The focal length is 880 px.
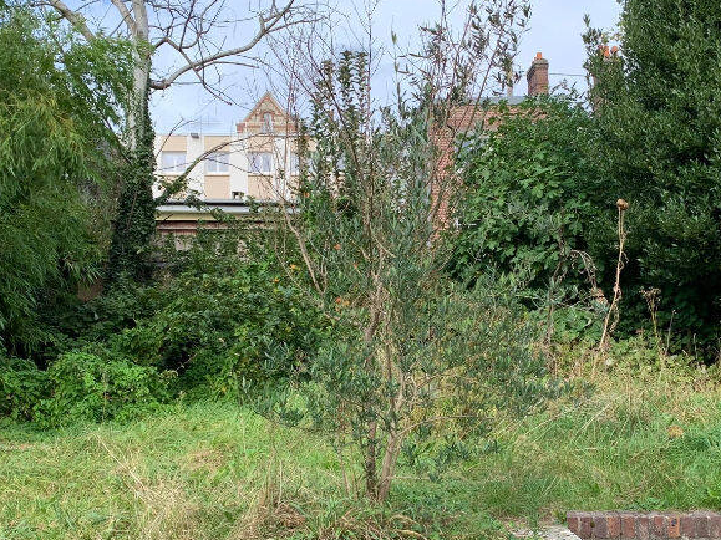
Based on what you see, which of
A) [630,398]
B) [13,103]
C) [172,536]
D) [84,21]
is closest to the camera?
[172,536]

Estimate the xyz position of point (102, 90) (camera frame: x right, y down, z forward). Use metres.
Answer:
(-3.02, -2.12, 10.71)

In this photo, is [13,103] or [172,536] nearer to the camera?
[172,536]

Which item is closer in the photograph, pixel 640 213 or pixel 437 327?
pixel 437 327

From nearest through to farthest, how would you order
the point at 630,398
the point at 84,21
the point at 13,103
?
1. the point at 630,398
2. the point at 13,103
3. the point at 84,21

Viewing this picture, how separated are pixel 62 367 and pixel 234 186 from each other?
37055 millimetres

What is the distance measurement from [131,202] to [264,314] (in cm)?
358

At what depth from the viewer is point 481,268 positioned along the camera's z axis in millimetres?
9976

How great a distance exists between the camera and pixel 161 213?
1270 centimetres

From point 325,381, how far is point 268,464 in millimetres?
1153

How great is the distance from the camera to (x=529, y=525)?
4.09 meters

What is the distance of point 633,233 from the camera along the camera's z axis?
893 centimetres

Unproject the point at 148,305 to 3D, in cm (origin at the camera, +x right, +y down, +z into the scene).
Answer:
(-241, 41, 1035)

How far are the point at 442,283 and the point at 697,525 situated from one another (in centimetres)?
188

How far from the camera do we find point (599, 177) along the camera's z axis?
9.66 m

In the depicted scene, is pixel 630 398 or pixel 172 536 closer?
pixel 172 536

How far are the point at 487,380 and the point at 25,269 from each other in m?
6.11

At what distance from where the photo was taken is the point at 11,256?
8431 mm

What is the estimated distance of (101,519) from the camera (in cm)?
400

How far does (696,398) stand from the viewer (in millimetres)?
6739

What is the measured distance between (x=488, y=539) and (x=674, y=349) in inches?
250

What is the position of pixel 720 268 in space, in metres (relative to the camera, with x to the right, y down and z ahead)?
(3.70, -0.02, 8.81)

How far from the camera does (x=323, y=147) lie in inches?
253
